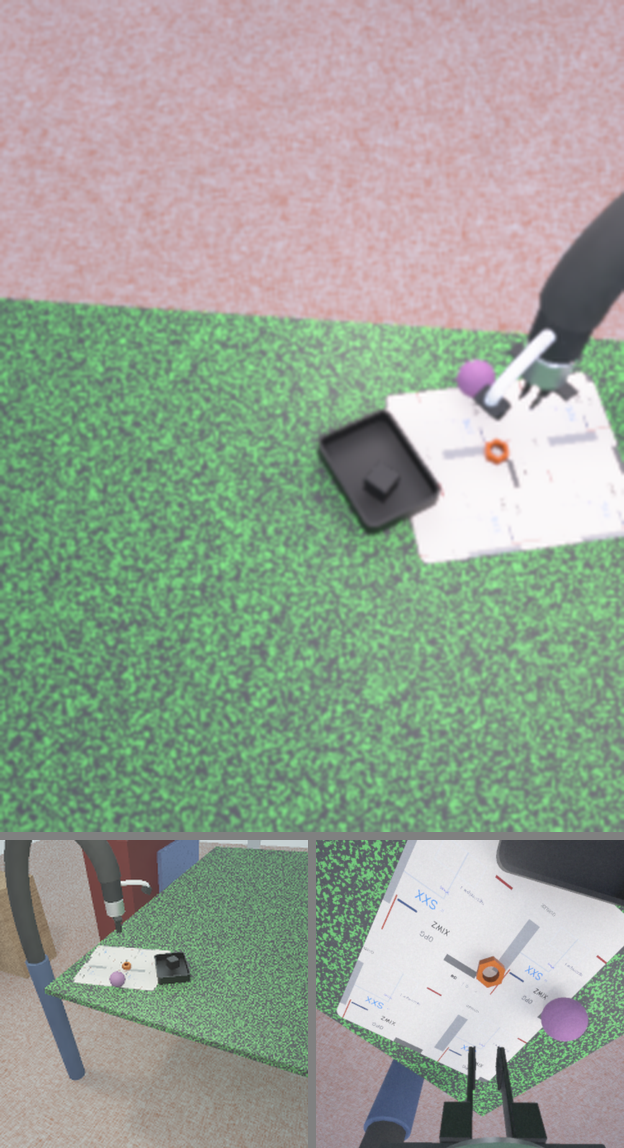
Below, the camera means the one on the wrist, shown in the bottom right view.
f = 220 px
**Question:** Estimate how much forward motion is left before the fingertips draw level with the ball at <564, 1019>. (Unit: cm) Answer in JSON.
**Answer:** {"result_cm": 9.9}

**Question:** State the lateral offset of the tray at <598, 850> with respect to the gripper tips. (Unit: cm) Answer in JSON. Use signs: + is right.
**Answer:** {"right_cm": 11.5}

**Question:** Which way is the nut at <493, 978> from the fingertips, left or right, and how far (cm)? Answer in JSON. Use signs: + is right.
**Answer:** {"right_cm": 1.5}

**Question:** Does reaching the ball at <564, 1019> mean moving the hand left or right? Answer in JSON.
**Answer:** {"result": "right"}

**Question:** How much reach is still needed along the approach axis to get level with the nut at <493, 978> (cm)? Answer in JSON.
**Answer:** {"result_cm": 14.2}

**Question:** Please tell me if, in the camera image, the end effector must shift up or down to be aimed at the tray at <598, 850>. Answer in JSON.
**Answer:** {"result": "up"}

